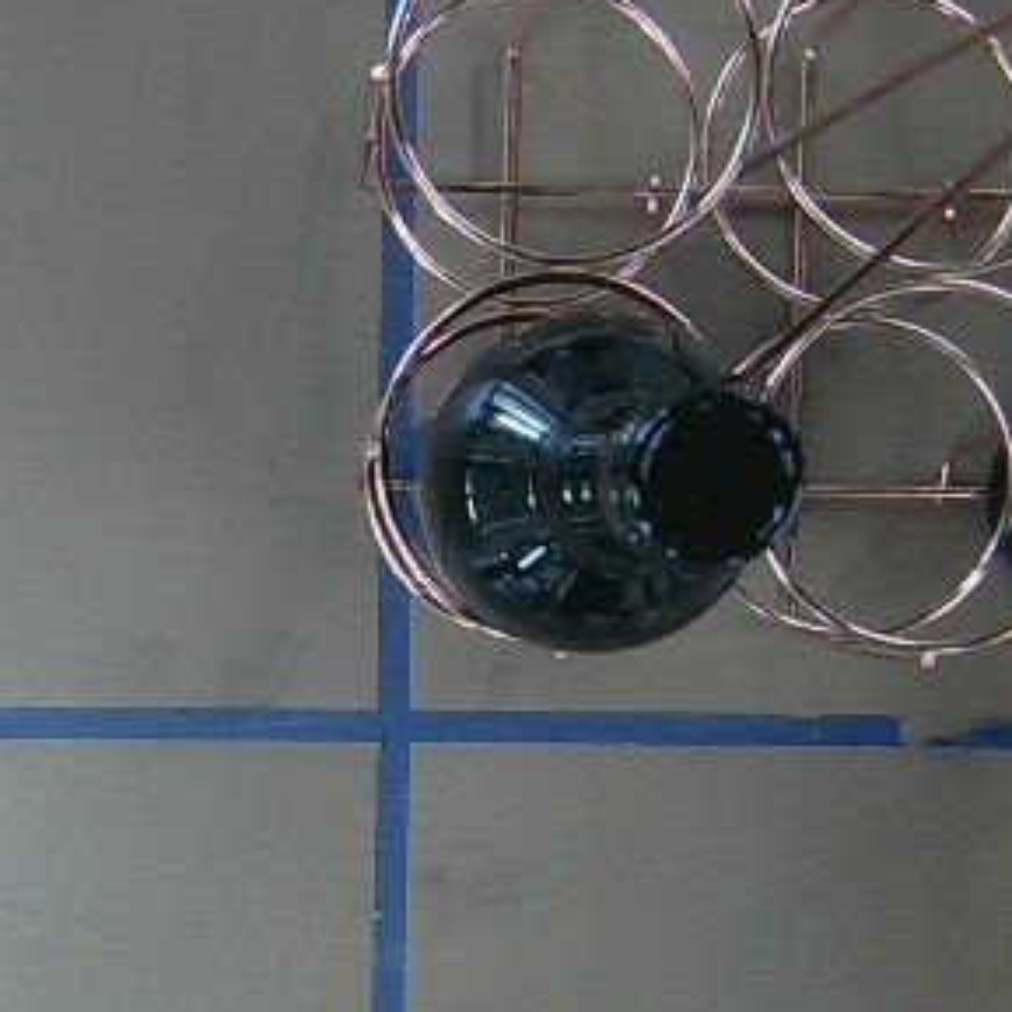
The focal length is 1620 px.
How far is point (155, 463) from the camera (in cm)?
49.4
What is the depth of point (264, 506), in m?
0.494
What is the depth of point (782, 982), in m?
0.497
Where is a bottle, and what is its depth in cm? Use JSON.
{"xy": [600, 484], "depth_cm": 26.1}
